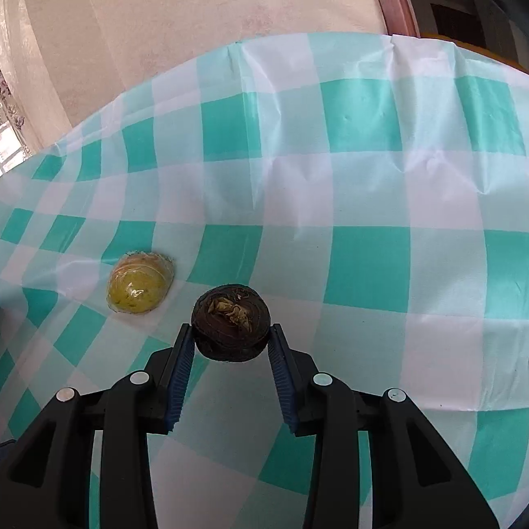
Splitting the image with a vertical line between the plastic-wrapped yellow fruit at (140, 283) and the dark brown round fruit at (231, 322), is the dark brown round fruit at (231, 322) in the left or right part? Right
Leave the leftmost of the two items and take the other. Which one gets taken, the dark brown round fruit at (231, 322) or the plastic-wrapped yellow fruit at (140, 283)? The dark brown round fruit
